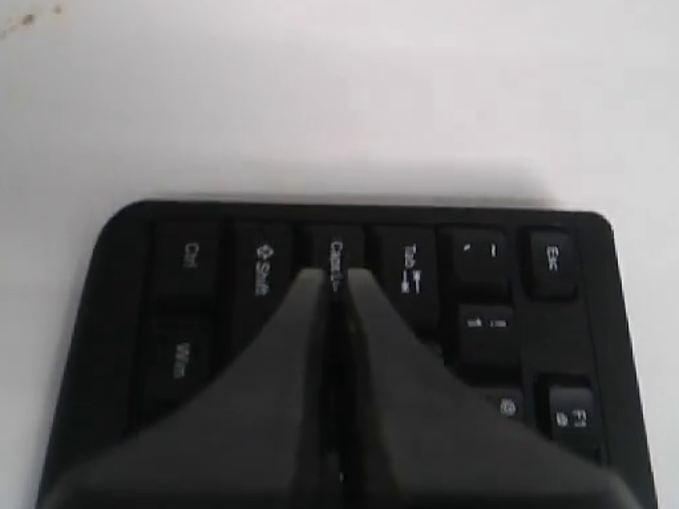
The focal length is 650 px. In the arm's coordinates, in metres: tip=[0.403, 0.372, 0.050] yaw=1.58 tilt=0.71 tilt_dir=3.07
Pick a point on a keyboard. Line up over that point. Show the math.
Keyboard: pixel (508, 291)
Where the gripper would land: (309, 371)
Offset right in the picture ≈ 0.049 m
Offset up in the picture ≈ 0.020 m
Picture right, in the arm's axes = (cos(yaw), sin(yaw)) = (cos(1.58), sin(1.58)) = (-0.009, 1.000)
Picture up, in the arm's axes = (-sin(yaw), cos(yaw)) = (-1.000, -0.009)
Move = offset right * picture right + offset up * picture up = 0.049 * (-0.009, 1.000) + 0.020 * (-1.000, -0.009) = (-0.020, 0.049) m
New position = tip + move = (0.403, 0.372) + (-0.020, 0.049) = (0.383, 0.421) m
Length of the move = sqrt((-0.020)^2 + 0.049^2) = 0.053 m
Lined up already (within 0.02 m)? 0.053 >= 0.02, so no
